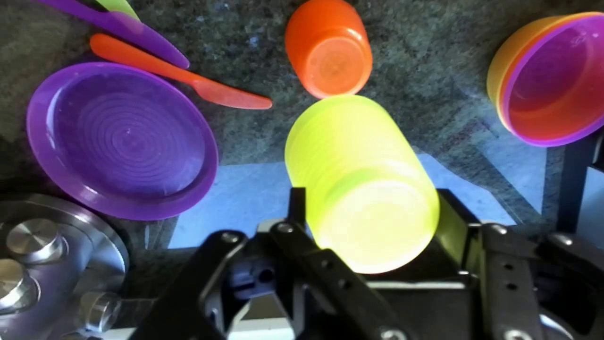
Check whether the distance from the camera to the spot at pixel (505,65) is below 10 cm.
no
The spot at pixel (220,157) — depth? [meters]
0.396 m
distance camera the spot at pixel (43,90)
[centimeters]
32.1 cm
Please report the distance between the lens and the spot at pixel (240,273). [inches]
4.4 in
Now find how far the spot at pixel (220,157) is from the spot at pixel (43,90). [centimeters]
17.4 cm
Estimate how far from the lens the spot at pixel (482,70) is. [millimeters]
357 mm
